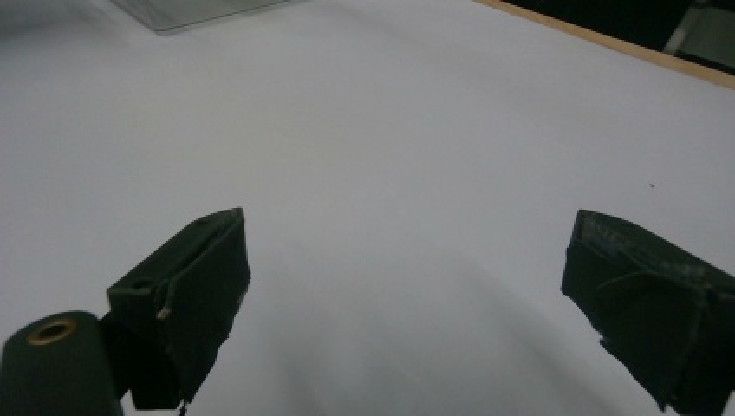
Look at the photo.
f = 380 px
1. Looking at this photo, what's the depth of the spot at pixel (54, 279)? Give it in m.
I'd estimate 0.163 metres.
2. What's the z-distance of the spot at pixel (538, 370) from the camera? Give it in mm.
The camera is 144 millimetres from the spot at pixel (538, 370).
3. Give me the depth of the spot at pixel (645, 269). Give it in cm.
About 6.8 centimetres from the camera.
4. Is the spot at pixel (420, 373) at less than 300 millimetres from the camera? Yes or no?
Yes
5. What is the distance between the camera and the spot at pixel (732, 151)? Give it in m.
Approximately 0.247 metres.
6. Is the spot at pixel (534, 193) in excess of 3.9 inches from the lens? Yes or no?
Yes
